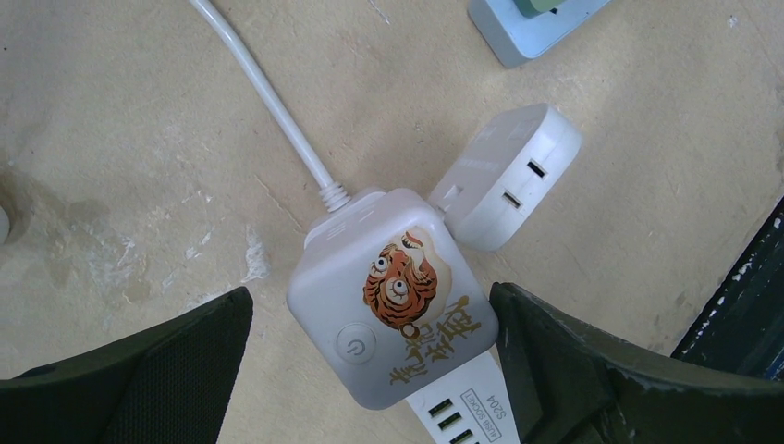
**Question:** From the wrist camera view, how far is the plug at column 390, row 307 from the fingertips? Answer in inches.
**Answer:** 1.0in

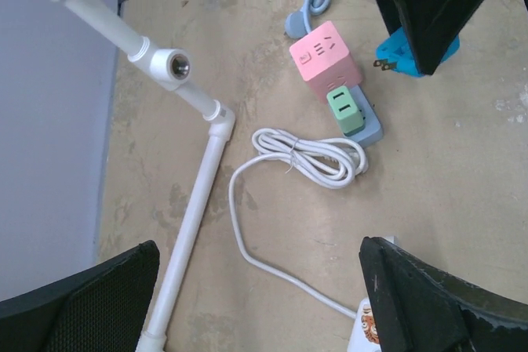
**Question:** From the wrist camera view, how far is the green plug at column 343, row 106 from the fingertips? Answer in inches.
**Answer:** 10.1in

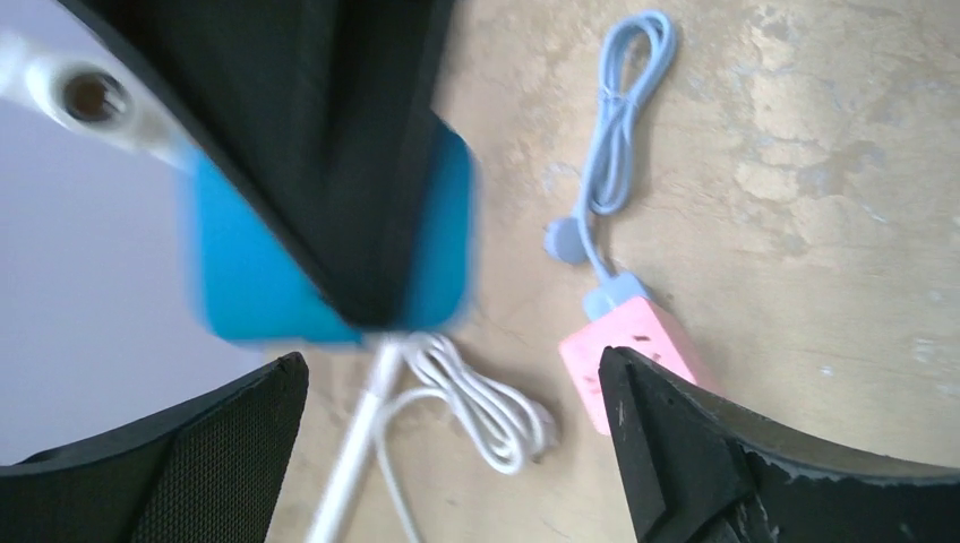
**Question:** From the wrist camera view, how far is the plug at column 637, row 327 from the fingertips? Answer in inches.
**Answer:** 5.8in

